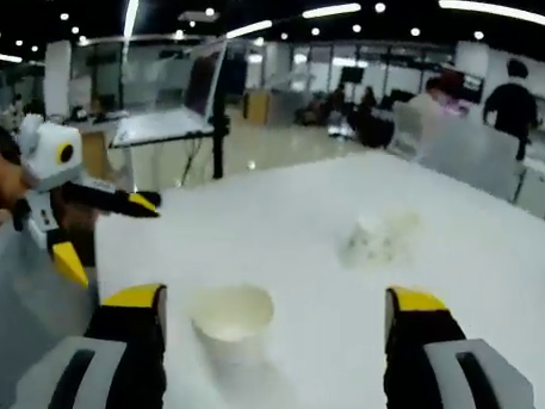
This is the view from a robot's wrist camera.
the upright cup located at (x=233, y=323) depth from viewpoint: 19.3 cm
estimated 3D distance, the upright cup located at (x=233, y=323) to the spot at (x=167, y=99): 644.8 cm
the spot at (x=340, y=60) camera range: 459.1 cm
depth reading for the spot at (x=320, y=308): 33.2 cm
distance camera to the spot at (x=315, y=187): 70.8 cm
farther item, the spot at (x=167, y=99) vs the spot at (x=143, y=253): The spot at (x=167, y=99)
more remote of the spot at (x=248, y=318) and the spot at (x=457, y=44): The spot at (x=457, y=44)
